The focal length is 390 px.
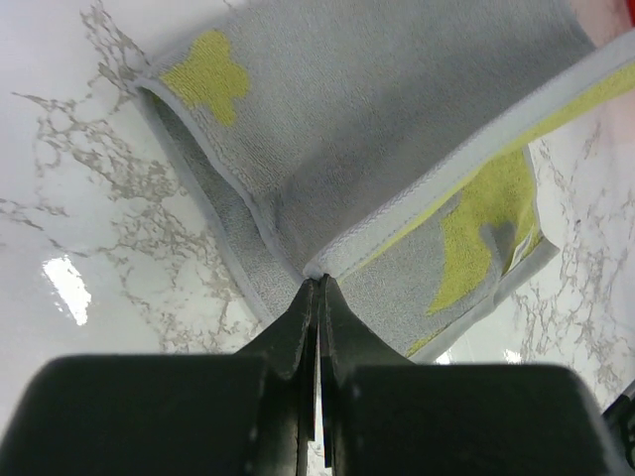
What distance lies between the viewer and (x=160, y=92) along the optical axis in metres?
0.178

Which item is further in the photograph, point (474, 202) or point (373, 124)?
point (474, 202)

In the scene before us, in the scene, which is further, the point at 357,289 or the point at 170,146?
the point at 357,289

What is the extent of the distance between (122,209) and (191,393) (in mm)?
183

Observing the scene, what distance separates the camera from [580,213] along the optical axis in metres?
0.364

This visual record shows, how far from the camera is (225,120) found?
0.199 metres

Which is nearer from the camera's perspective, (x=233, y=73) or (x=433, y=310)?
(x=233, y=73)

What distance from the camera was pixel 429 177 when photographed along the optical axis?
168mm

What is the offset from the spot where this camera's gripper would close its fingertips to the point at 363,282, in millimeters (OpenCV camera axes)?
(29, 10, 112)

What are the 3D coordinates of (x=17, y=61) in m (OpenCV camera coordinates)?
(-0.132, -0.077, 0.167)

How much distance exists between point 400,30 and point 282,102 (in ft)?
0.306

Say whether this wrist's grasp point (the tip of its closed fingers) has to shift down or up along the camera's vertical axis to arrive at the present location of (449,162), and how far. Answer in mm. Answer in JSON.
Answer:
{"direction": "up", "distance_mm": 53}

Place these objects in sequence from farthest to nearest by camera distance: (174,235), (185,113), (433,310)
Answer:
1. (433,310)
2. (174,235)
3. (185,113)

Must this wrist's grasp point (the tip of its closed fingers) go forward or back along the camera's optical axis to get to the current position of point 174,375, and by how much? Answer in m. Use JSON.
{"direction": "back", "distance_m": 0.115}

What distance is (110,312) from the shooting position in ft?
0.638

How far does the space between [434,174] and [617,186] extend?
33.2cm

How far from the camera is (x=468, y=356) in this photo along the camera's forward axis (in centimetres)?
31.7

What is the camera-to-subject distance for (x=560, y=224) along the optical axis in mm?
351

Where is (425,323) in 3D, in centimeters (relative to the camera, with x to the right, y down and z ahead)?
(7.6, 6.3, 29.1)

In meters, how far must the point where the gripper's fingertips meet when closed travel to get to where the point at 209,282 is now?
0.090

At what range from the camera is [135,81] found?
0.186 m

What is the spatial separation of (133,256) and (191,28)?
0.393 ft

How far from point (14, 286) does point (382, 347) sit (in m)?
0.178

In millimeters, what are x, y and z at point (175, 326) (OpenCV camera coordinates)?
(-80, 47, 210)

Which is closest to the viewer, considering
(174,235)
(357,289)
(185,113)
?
(185,113)

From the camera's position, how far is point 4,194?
170mm

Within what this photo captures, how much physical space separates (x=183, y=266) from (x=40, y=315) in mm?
68
